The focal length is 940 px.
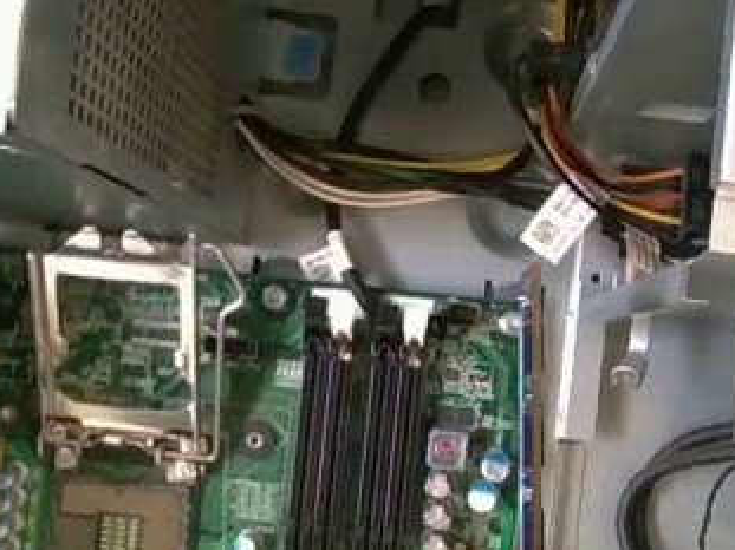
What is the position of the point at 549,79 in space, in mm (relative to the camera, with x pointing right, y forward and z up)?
(46, 234, 49)

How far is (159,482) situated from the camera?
0.28m

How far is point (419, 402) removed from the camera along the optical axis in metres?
0.28

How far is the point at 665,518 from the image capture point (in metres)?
0.28

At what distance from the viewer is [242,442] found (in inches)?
11.21

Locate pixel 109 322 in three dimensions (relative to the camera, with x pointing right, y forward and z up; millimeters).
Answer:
(-77, 291, -15)

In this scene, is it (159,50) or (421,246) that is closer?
(159,50)

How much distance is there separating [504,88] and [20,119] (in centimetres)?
17.8

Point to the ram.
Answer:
[530,456]

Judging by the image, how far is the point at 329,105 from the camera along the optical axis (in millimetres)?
301

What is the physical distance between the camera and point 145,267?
0.27 metres

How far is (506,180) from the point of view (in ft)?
0.93

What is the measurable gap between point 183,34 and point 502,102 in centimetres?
11.0

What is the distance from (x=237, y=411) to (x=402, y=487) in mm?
55

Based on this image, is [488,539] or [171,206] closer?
[171,206]

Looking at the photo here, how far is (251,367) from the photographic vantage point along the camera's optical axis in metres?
0.29

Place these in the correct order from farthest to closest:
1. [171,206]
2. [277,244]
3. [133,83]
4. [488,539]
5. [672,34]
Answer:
1. [277,244]
2. [488,539]
3. [171,206]
4. [133,83]
5. [672,34]
